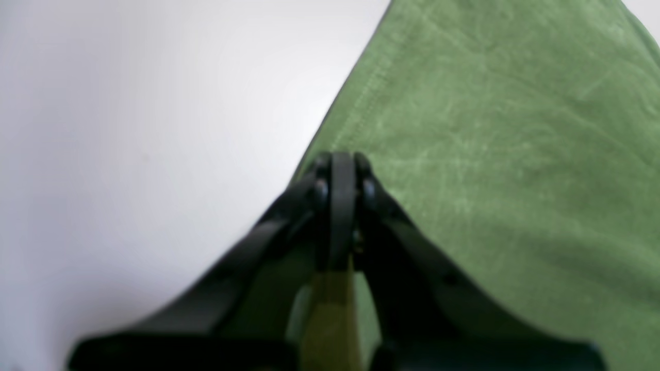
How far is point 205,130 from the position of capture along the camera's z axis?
0.415 ft

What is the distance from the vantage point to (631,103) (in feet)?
0.552

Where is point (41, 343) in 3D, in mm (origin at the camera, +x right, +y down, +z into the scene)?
(-117, 62, 108)

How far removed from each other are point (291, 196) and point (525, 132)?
14.0 centimetres

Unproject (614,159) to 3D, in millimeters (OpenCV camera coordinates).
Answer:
(166, -17, 164)

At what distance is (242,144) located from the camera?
129 mm

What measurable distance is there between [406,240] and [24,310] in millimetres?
150

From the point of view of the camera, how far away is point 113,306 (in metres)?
0.114

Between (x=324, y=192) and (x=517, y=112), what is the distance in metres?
0.127

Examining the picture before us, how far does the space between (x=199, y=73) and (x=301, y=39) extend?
0.051m

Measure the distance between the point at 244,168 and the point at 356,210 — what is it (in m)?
0.059

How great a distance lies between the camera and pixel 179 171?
12.3cm

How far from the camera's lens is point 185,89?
0.127 meters

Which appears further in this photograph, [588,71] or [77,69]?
[588,71]

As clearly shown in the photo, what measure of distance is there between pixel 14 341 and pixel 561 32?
0.999 feet

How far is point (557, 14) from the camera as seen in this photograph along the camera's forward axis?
0.158 m

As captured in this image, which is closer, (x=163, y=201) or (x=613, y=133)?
(x=163, y=201)

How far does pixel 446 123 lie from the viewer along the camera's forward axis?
148 mm

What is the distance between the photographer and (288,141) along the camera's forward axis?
5.24 inches

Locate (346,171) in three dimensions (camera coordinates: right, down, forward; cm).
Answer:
(0.4, -0.6, 10.3)
